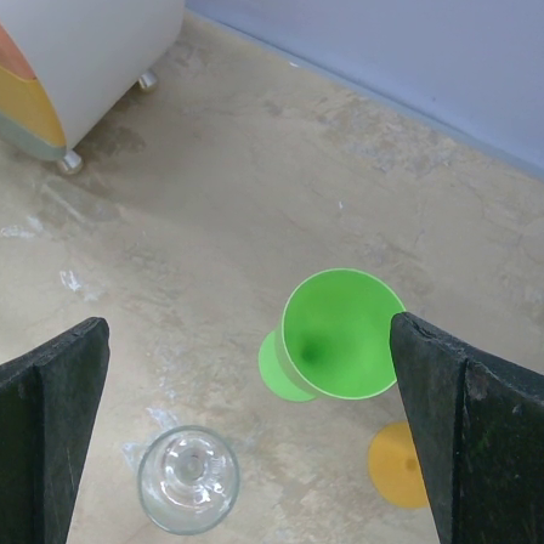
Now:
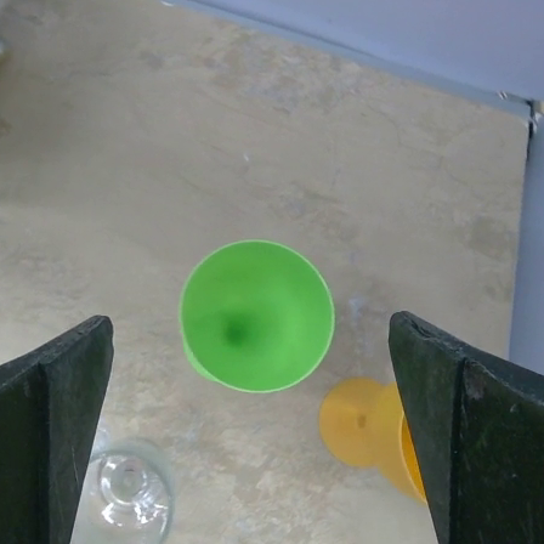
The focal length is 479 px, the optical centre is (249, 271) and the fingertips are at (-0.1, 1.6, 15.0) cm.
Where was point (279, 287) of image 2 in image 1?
[363, 317]
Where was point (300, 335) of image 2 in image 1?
[373, 363]
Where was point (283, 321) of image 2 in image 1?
[359, 348]
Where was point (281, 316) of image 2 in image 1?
[358, 343]
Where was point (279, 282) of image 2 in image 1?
[364, 312]
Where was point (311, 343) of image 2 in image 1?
[382, 371]
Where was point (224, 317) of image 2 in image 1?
[304, 337]
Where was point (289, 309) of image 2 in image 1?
[368, 338]
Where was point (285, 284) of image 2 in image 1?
[369, 316]
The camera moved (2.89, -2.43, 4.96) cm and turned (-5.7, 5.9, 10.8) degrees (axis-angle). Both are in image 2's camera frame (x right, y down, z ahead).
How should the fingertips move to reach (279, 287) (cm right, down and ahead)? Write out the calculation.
Match in image 1: (363, 317)
Lens distortion: small
Without the rotation = (363, 317) rotated by (5.7, -5.9, -10.8) degrees = (314, 252)
Disparity in x = 314 - 279 = 35 px
Pixels from centre = 314 - 249 = 65 px
Depth = (focal length * move right - pixels from centre * move ahead) / disparity = (479 * 2.89 - 65 * 4.96) / 35 = (1384.31 - 322.4) / 35 = 1061.91 / 35 = 30.3 cm
Right of the camera = (x - centre x) * depth / focal length = (279 - 249) * 30.3 / 479 = 1.9 cm
Down from the camera = (y - centre y) * depth / focal length = (287 - 271) * 30.3 / 479 = 1.0 cm
From the fingertips = (right, down, depth) - fingertips = (1.9, 1.0, 30.3) - (-0.1, 1.6, 15.0) = (2.0, -0.6, 15.3) cm
Between the fingers? no
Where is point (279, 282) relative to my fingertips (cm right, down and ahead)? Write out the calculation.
Match in image 1: (364, 312)
Lens distortion: small
Without the rotation = (364, 312) rotated by (5.7, -5.9, -10.8) degrees = (314, 247)
Disparity in x = 314 - 279 = 35 px
Pixels from centre = 314 - 249 = 65 px
Depth = (focal length * move right - pixels from centre * move ahead) / disparity = (479 * 2.89 - 65 * 4.96) / 35 = (1384.31 - 322.4) / 35 = 1061.91 / 35 = 30.3 cm
Right of the camera = (x - centre x) * depth / focal length = (279 - 249) * 30.3 / 479 = 1.9 cm
Down from the camera = (y - centre y) * depth / focal length = (282 - 271) * 30.3 / 479 = 0.7 cm
From the fingertips = (right, down, depth) - fingertips = (1.9, 0.7, 30.3) - (-0.1, 1.6, 15.0) = (2.0, -0.9, 15.3) cm
Between the fingers? no
